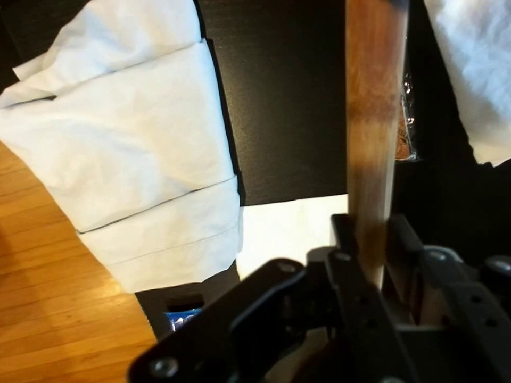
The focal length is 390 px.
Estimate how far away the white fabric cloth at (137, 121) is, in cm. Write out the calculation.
Real size ≈ 27.2 cm
Edge pixels: (60, 31), (238, 239)
Size in the image = √((238 - 60)² + (239 - 31)²) = 274 px
Distance = focal length × real size / size in the image = 390 × 27.2 / 274 = 38.7 cm
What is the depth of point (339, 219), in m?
0.16
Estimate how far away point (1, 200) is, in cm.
124.5
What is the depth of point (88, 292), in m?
1.36
